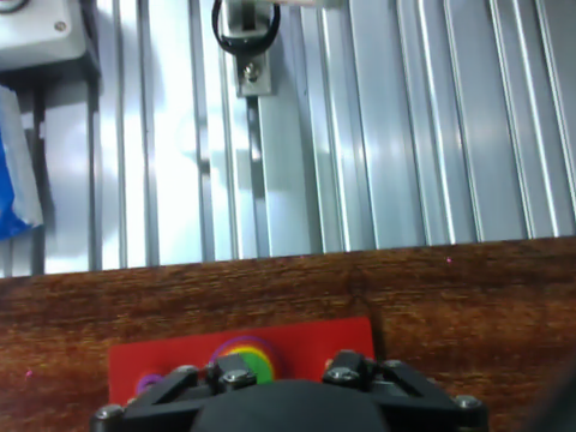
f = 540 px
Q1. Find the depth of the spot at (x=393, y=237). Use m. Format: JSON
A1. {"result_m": 0.396}

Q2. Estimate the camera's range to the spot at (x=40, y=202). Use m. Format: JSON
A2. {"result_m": 0.392}

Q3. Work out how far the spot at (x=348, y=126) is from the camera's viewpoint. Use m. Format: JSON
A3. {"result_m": 0.411}

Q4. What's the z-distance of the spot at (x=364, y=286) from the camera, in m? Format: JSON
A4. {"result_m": 0.386}

